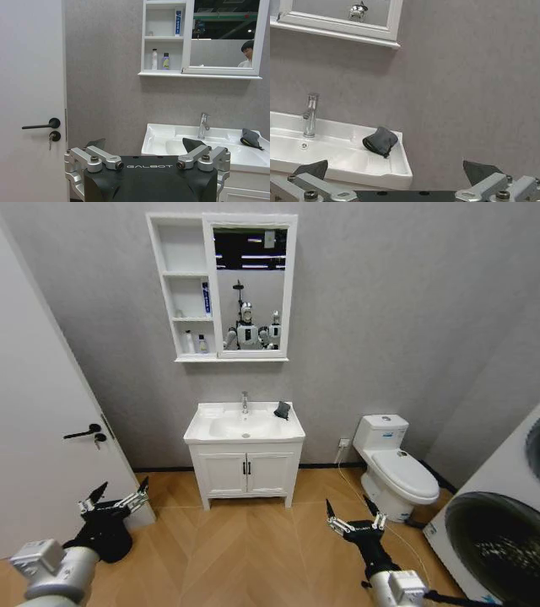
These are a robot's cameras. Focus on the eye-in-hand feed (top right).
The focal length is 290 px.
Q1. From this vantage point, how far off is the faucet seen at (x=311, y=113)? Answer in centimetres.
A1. 110.0 cm, roughly.

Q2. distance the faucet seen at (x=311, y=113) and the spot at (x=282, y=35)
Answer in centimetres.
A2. They're about 35.7 cm apart.

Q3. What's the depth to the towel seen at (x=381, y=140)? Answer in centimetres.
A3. The towel seen at (x=381, y=140) sits about 107.7 cm away.

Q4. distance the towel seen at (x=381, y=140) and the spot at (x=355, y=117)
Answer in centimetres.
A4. roughly 19.0 cm

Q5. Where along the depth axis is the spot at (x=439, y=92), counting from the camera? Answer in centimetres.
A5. Depth: 119.6 cm.

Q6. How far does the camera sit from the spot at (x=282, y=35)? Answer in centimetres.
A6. Maybe 114.7 cm.

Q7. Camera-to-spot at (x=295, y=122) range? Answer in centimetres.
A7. The spot at (x=295, y=122) sits about 116.6 cm away.

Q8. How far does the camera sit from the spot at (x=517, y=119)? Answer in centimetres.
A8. It's about 122.1 cm away.

